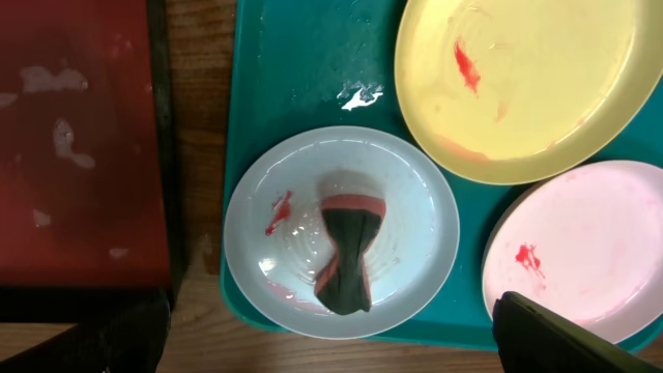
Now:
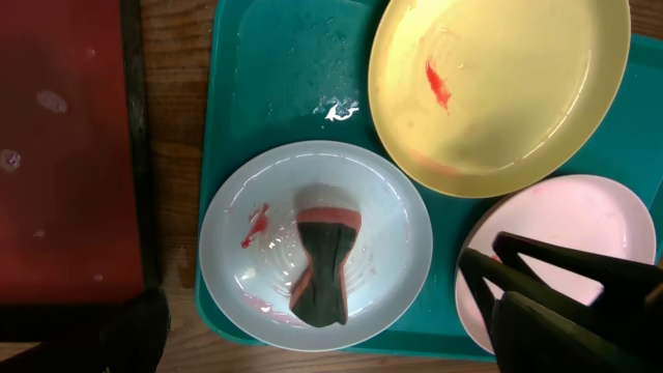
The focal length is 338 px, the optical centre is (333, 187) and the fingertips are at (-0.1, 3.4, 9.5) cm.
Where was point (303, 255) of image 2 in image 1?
[327, 243]
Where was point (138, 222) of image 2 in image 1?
[164, 208]
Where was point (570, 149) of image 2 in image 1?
[609, 133]
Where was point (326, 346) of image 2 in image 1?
[349, 334]
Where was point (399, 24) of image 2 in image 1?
[427, 2]
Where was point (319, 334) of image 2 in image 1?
[342, 322]
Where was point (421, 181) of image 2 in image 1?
[448, 168]
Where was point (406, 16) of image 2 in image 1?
out of view
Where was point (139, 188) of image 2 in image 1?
[165, 175]
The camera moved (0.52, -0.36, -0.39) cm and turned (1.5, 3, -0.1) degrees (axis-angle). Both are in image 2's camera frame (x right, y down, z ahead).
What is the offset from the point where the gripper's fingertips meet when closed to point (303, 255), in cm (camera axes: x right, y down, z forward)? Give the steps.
Same point in image 1: (327, 243)
Lens distortion: small
Without the rotation = (327, 243) rotated by (-1.5, -3, 0.1) degrees = (309, 252)
Disparity in x = 309 - 303 = 6 px, too small to triangulate
Depth by eye ≈ 28.9 cm
Right of the camera = (x - centre x) × depth / focal length = (303 - 333) × 28.9 / 338 = -2.6 cm
Down from the camera = (y - centre y) × depth / focal length = (255 - 187) × 28.9 / 338 = 5.8 cm
From the fingertips = (right, down, depth) - fingertips = (-2.6, 5.8, 28.9) - (-0.1, 3.4, 9.5) = (-2.5, 2.4, 19.4) cm
If I closed now, would that point be between the fingertips? no
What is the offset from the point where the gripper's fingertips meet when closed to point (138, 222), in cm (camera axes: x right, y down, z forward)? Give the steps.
Same point in image 1: (164, 208)
Lens distortion: small
Without the rotation = (164, 208) rotated by (-1.5, -3, 0.1) degrees = (141, 217)
Disparity in y = 217 - 222 = -5 px, too small to triangulate
Depth by eye ≈ 25.4 cm
Right of the camera = (x - centre x) × depth / focal length = (138 - 333) × 25.4 / 338 = -14.7 cm
Down from the camera = (y - centre y) × depth / focal length = (222 - 187) × 25.4 / 338 = 2.6 cm
From the fingertips = (right, down, depth) - fingertips = (-14.7, 2.6, 25.4) - (-0.1, 3.4, 9.5) = (-14.6, -0.8, 15.9) cm
If I closed now, would that point be between the fingertips? no
